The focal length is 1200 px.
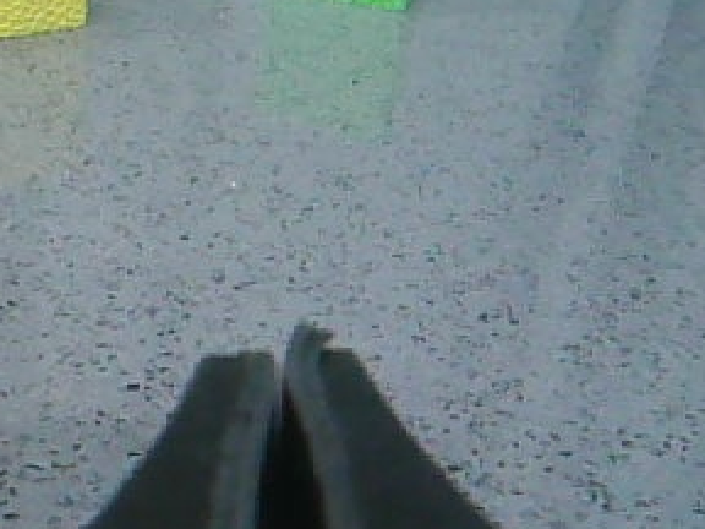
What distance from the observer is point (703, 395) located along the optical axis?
27.7cm

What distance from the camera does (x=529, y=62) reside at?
18.12 inches

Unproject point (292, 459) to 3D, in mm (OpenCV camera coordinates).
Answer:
(-5, 17, 109)

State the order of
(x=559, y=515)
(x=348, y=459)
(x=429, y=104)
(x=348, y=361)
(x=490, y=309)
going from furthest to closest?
(x=429, y=104)
(x=490, y=309)
(x=559, y=515)
(x=348, y=361)
(x=348, y=459)

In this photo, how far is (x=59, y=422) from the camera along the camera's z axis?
23.9 centimetres

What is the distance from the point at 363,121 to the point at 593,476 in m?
0.174

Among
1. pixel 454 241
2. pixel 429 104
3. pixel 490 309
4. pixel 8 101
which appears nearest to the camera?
pixel 490 309

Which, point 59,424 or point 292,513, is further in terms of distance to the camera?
point 59,424

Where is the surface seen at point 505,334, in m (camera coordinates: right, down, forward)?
(0.036, 0.016, 0.289)

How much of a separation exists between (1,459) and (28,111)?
0.166 m

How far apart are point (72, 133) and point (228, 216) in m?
0.067

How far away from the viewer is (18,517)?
0.704ft

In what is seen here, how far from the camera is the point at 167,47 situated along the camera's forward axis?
429mm

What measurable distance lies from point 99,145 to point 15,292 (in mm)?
83

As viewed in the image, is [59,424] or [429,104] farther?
[429,104]

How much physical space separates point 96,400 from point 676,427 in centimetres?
12.3

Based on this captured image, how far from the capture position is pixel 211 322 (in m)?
0.276

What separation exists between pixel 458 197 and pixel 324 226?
0.157 feet

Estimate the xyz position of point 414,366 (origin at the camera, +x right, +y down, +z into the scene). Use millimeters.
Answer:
(14, 22, 271)

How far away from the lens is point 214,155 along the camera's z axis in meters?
0.354

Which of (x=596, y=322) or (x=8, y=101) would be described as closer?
(x=596, y=322)

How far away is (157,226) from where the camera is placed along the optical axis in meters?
0.312

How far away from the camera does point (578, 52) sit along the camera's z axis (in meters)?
0.479
